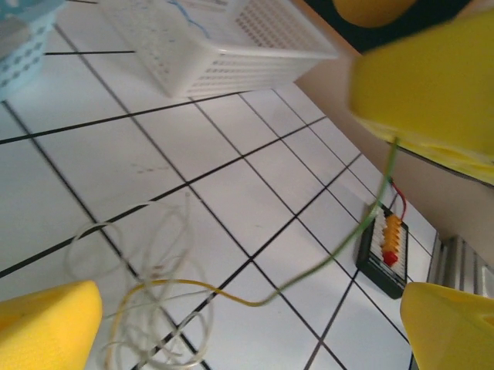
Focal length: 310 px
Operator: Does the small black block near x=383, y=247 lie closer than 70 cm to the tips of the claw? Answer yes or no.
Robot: Yes.
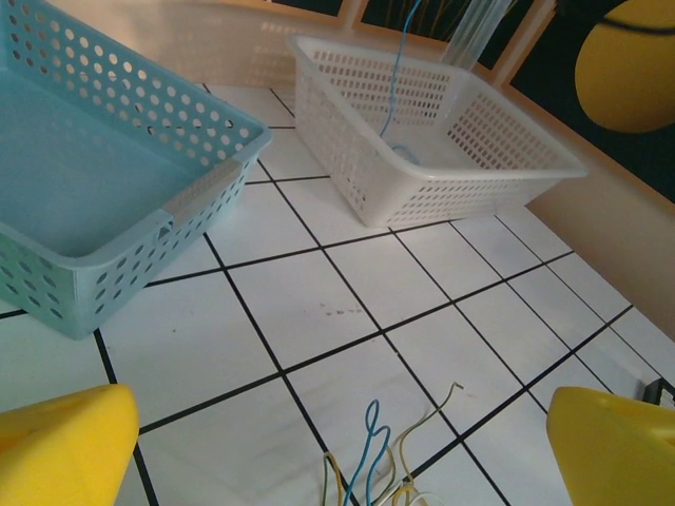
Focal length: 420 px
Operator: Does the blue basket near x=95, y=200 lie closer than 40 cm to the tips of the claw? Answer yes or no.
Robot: Yes.
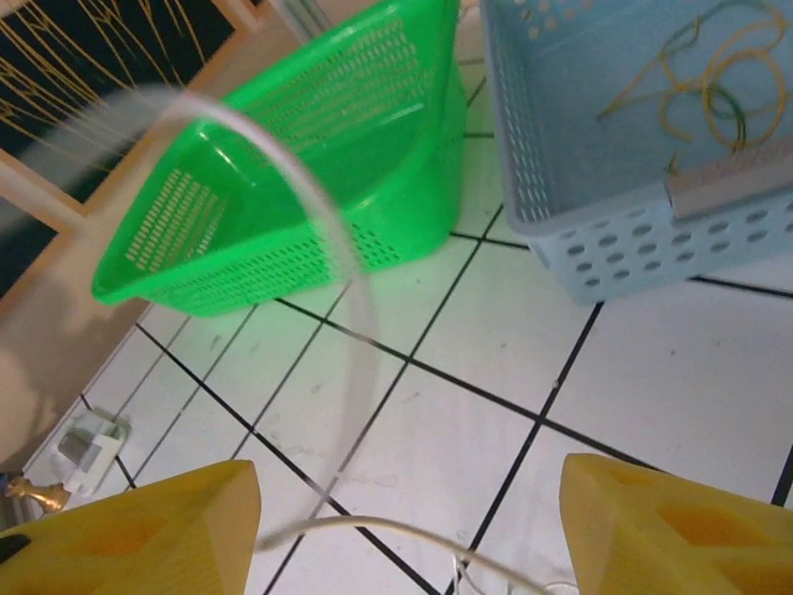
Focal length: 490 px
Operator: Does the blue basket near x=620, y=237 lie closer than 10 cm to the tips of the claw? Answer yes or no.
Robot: No.
